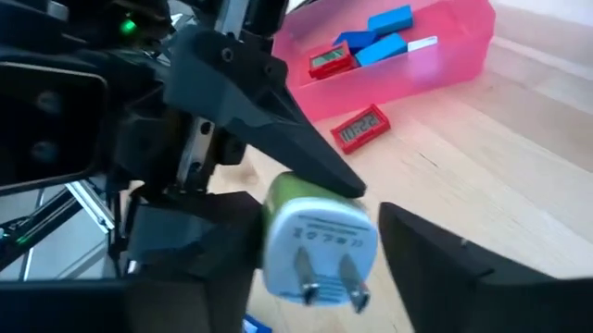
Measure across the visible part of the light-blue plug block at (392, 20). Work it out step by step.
Actual span ≈ 6.1 cm
Opposite edges: (368, 28), (411, 15)
Span in pixels = sqrt((411 - 368)^2 + (28 - 15)^2) = 45 px
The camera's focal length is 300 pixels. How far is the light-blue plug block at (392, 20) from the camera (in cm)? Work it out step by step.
Depth = focal length * actual span / span in pixels = 300 * 6.1 / 45 = 40.7 cm
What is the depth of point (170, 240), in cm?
12.0
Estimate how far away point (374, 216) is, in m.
0.30
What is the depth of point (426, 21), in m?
0.42
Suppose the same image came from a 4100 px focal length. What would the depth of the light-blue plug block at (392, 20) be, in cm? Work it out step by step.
Depth = focal length * actual span / span in pixels = 4100 * 6.1 / 45 = 555.8 cm
